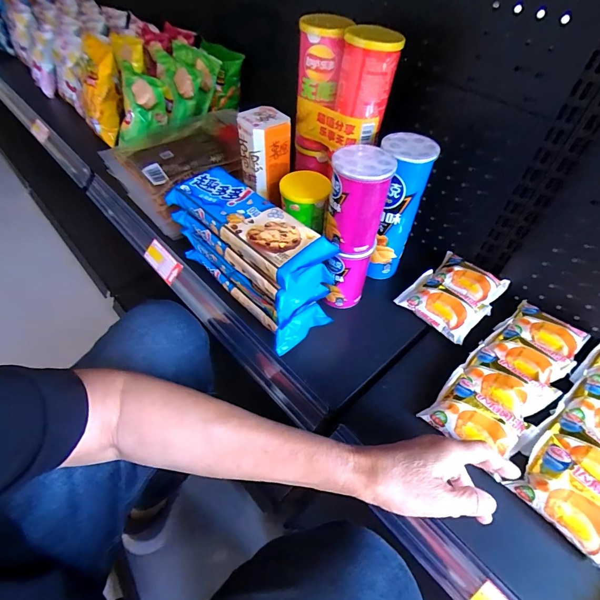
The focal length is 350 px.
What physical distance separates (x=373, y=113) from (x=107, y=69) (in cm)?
55.4

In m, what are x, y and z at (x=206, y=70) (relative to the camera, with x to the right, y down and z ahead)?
(-0.183, -0.448, 0.688)

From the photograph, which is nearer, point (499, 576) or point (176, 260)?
point (499, 576)

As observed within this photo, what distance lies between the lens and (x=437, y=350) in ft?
1.625

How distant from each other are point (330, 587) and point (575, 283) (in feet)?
1.539

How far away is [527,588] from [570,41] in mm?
547

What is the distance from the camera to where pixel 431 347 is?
498 mm

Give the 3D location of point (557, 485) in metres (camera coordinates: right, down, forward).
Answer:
(0.258, 0.186, 0.353)

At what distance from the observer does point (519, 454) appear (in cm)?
39.9

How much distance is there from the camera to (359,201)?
0.394m

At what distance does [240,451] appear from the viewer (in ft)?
1.003

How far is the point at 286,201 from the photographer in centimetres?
46.7

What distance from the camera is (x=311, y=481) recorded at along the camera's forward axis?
0.299 metres

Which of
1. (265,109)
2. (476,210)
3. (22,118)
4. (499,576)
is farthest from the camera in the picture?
(22,118)

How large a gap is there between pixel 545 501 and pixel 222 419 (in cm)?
33.4

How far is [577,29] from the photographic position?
1.163 ft

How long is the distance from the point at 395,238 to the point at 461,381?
21.7 centimetres

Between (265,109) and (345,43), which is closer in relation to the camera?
(345,43)

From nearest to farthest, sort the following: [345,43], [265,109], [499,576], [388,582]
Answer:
[388,582], [499,576], [345,43], [265,109]

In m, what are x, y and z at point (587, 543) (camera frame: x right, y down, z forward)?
(0.275, 0.233, 0.337)

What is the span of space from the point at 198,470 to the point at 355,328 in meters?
0.294

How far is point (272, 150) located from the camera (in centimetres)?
47.3
